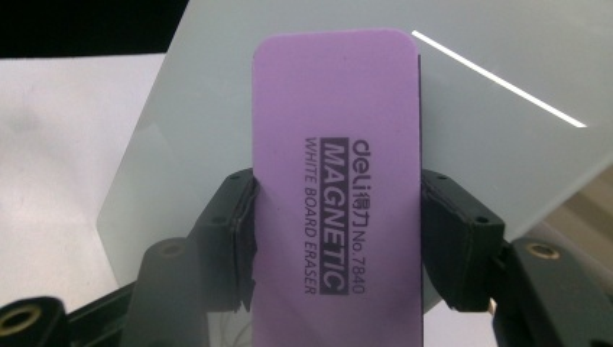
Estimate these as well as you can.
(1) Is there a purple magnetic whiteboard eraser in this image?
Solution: Yes
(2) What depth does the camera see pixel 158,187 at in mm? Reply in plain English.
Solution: Approximately 214 millimeters.
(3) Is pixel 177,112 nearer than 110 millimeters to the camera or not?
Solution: No
